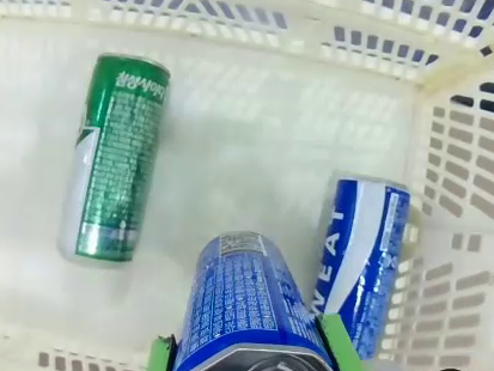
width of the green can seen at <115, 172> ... 2.0 in
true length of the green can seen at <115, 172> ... 5.0 in
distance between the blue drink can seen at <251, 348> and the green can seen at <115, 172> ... 7.2 in
